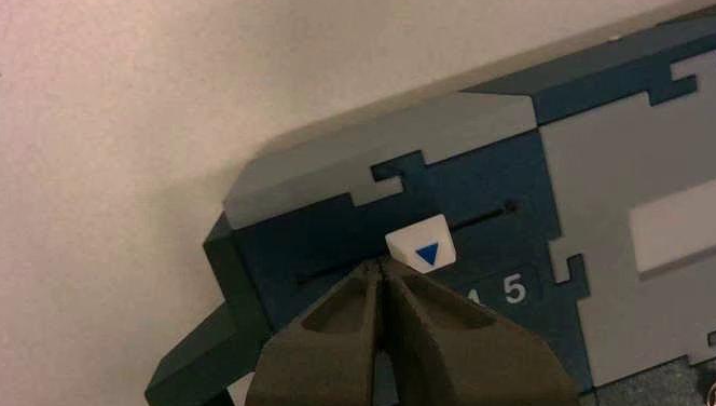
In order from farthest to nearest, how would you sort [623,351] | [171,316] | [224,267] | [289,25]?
[171,316]
[289,25]
[623,351]
[224,267]

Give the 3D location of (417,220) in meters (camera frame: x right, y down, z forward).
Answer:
(0.019, 0.005, 0.147)

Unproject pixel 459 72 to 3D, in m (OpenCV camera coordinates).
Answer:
(0.048, -0.062, 0.223)

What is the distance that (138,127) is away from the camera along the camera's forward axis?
211mm

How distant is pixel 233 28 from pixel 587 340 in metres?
0.19

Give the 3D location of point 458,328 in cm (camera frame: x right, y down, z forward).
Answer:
(2.0, 2.5, 9.3)

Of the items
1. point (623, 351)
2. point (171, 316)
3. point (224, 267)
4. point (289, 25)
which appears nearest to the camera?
point (224, 267)

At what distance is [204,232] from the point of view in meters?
0.23

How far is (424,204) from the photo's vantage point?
0.477 feet

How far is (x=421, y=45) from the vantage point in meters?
0.22

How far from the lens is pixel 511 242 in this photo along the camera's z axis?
15.2 cm

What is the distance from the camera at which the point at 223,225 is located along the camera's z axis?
150mm

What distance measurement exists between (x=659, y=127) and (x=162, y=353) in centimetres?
23.9

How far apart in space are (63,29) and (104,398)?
18.3 cm

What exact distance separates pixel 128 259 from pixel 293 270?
122mm

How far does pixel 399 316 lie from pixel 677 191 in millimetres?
111

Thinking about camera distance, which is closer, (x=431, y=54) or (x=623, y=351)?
(x=623, y=351)

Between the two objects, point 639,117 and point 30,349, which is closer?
point 639,117

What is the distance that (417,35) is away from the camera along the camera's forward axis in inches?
8.53

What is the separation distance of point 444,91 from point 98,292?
7.69 inches

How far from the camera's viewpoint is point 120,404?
243 mm

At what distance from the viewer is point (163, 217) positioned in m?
0.22
